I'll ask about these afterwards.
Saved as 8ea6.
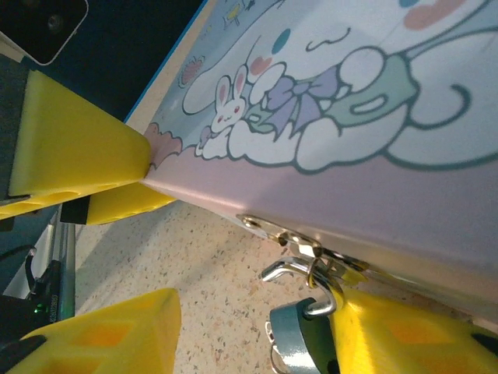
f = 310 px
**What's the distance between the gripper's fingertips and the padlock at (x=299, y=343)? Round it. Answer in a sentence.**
The fingertips are 0.02 metres from the padlock at (x=299, y=343).

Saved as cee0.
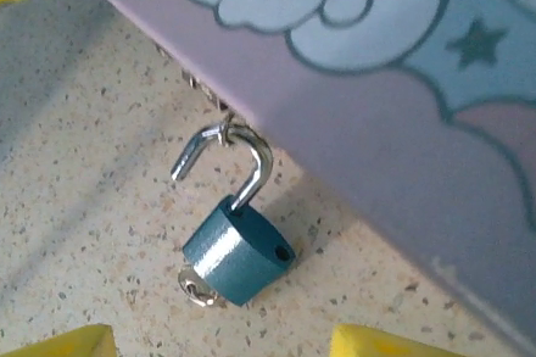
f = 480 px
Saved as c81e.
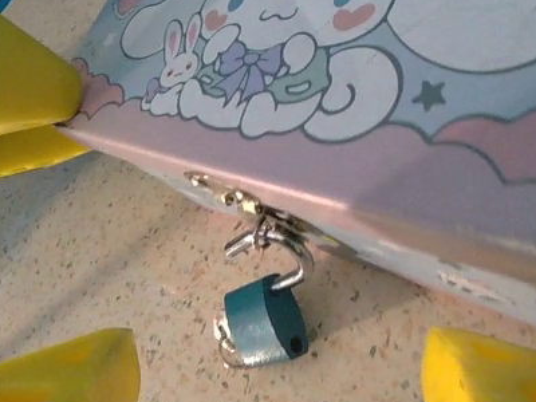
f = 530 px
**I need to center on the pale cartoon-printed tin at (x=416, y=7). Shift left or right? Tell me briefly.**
Hmm, right.

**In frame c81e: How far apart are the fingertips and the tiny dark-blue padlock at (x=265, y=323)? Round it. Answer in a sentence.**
I'd put it at 0.06 metres.

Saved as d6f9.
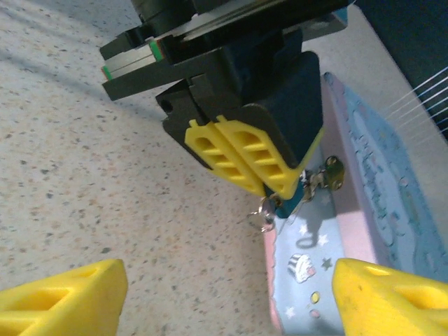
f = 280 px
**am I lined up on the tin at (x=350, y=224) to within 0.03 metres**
nope

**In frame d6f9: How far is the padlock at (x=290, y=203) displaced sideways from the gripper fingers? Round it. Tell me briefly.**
0.03 metres right to line up with the padlock at (x=290, y=203).

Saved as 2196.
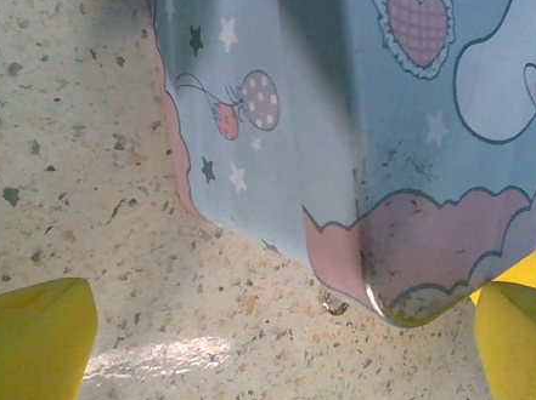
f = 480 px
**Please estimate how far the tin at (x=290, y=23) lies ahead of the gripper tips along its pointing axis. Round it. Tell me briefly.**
0.01 metres.

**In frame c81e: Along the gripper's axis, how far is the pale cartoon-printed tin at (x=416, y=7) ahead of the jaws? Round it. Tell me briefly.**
0.03 metres.

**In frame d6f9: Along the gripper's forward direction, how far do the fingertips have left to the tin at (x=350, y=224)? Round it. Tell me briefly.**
About 0.05 metres along the axis.

